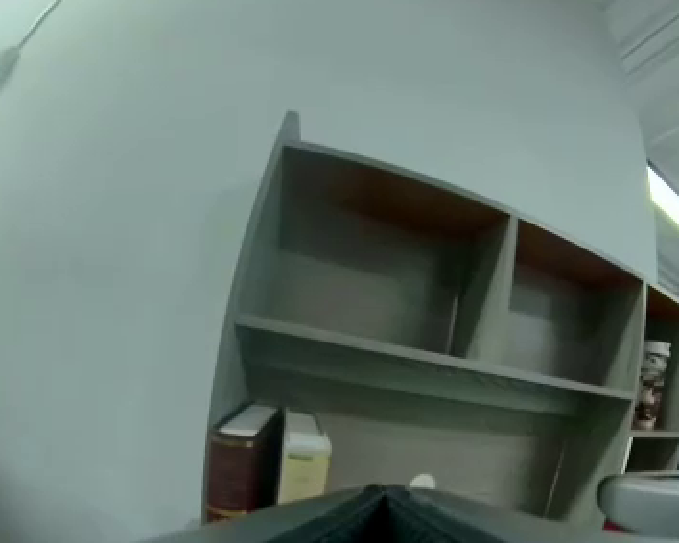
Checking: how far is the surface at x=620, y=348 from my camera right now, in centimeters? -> 35.1 centimeters.
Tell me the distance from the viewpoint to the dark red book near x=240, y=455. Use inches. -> 9.3 inches.
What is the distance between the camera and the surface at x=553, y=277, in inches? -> 18.6 inches.
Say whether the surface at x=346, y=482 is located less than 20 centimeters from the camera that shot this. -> No.
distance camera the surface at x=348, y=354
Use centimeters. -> 39.8 centimeters.
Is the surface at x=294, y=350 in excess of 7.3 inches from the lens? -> Yes.
